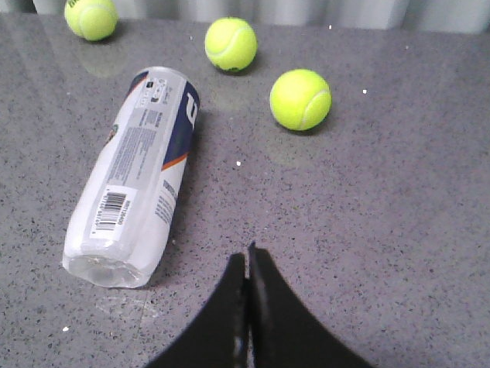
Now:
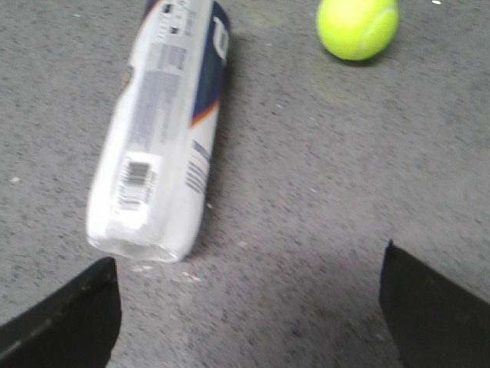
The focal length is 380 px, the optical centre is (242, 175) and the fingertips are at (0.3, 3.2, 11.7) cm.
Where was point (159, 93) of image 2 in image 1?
[138, 143]
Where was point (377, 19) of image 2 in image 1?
[314, 98]
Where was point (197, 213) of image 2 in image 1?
[163, 239]
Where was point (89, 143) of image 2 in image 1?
[68, 192]
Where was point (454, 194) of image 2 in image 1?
[382, 231]
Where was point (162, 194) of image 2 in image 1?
[134, 217]
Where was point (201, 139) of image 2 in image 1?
[171, 180]
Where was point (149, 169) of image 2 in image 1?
[125, 198]
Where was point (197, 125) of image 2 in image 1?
[168, 169]
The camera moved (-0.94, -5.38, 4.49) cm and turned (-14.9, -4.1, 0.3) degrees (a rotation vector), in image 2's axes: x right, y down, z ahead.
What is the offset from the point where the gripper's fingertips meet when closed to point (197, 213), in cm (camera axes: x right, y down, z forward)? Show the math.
Match in image 1: (163, 239)
Lens distortion: small
Corrected for the turn = (163, 239) rotated by (14.9, 4.1, -0.3) degrees = (192, 140)
Parallax in y = 140 - 213 = -73 px
Pixels from centre = 140 - 175 = -35 px
Depth = (focal length * move down - pixels from centre * move ahead) / parallax = (380 * (-5.38) - (-35) * 4.49) / (-73) = (-2044.4 - (-157.15)) / (-73) = -1887.25 / (-73) = 25.9 cm
Right of the camera = (x - centre x) * depth / focal length = (197 - 242) * 25.9 / 380 = -3.1 cm
Down from the camera = (y - centre y) * depth / focal length = (213 - 175) * 25.9 / 380 = 2.6 cm
Offset = (right, down, depth) - fingertips = (-3.1, 2.6, 25.9) - (0.3, 3.2, 11.7) = (-3.4, -0.6, 14.2) cm
Would the fingertips close on that exact spot? no
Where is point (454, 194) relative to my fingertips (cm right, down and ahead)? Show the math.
Match in image 1: (382, 231)
Lens distortion: small
Corrected for the turn = (382, 231) rotated by (14.9, 4.1, -0.3) degrees = (413, 131)
Parallax in y = 131 - 194 = -63 px
Pixels from centre = 131 - 175 = -44 px
Depth = (focal length * move down - pixels from centre * move ahead) / parallax = (380 * (-5.38) - (-44) * 4.49) / (-63) = (-2044.4 - (-197.56)) / (-63) = -1846.84 / (-63) = 29.3 cm
Right of the camera ≈ 16.1 cm
Down from the camera ≈ 1.5 cm
Offset = (right, down, depth) - fingertips = (16.1, 1.5, 29.3) - (0.3, 3.2, 11.7) = (15.8, -1.7, 17.6) cm
Would the fingertips close on that exact spot? no
